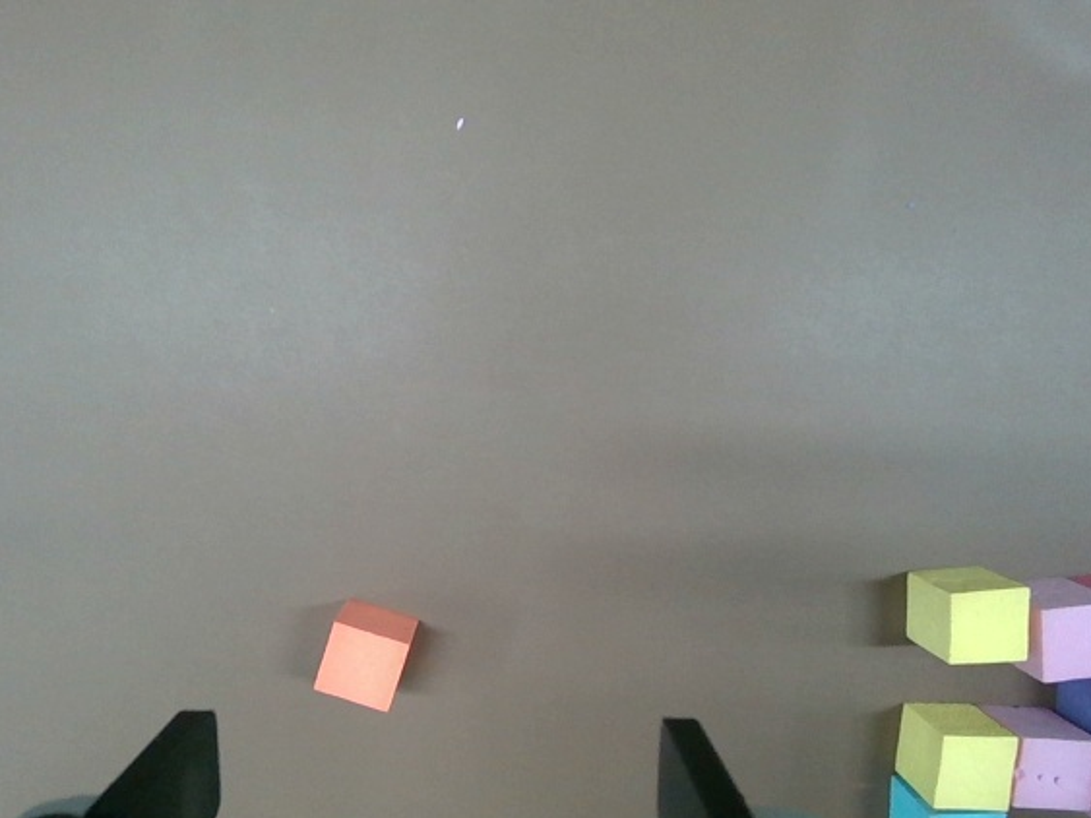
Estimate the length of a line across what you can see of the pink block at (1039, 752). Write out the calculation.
Real span ≈ 8.2 cm
Endpoints: (1037, 807), (1041, 708)
Span in pixels = √((1041 - 1037)² + (807 - 708)²) = 99 px
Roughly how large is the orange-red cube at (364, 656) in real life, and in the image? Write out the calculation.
Real span ≈ 7.7 cm
Endpoints: (351, 700), (381, 607)
Span in pixels = √((381 - 351)² + (700 - 607)²) = 98 px
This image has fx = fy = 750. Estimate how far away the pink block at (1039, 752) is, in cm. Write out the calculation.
Distance = focal length × real span / span in pixels = 750 × 8.2 / 99 = 62.1 cm
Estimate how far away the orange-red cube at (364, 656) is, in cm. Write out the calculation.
Distance = focal length × real span / span in pixels = 750 × 7.7 / 98 = 58.9 cm
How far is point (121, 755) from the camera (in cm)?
66.4
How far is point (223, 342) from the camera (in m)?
0.606
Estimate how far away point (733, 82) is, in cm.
57.0
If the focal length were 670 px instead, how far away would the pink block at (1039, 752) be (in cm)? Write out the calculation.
Distance = focal length × real span / span in pixels = 670 × 8.2 / 99 = 55.5 cm
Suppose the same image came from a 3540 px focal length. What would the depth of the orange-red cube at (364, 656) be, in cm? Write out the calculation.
Distance = focal length × real span / span in pixels = 3540 × 7.7 / 98 = 278.1 cm
